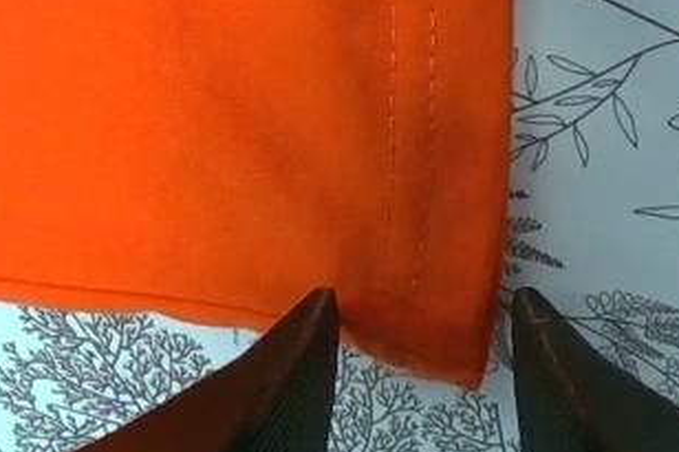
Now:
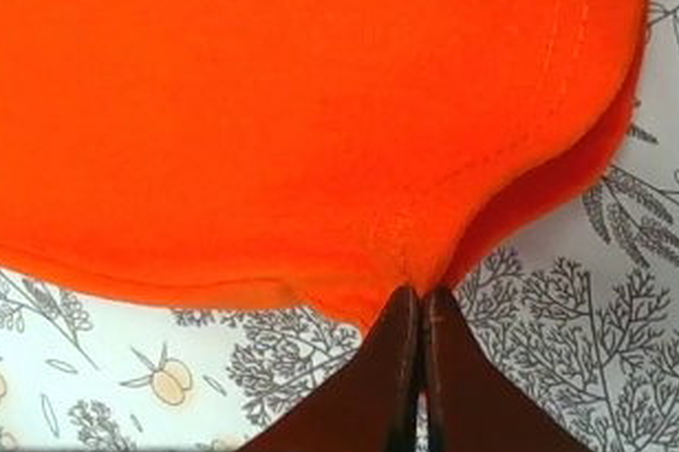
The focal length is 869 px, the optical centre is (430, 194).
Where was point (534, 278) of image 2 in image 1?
[436, 412]
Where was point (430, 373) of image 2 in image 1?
on the gripper
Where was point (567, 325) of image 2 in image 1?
out of view
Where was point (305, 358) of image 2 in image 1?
out of view
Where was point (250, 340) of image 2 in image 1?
out of view
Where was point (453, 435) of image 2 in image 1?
on the gripper
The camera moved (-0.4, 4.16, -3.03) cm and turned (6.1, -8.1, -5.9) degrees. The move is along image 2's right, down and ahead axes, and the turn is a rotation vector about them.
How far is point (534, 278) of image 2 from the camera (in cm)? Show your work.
Match in image 1: (436, 412)
Lens distortion: small
Corrected for the turn = (436, 412) rotated by (-6.1, 8.1, 5.9) degrees = (534, 522)
Shift in y = 522 - 278 = 244 px
Pixels from centre = 522 - 194 = 328 px
Depth = (focal length * move down - pixels from centre * move ahead) / shift = (869 * 4.16 - 328 * (-3.03)) / 244 = (3615.04 - (-993.84)) / 244 = 4608.88 / 244 = 18.9 cm
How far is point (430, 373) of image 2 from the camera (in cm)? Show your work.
Match in image 1: it moves with the camera, so can't triangulate
Depth by eye ≈ 10.4 cm
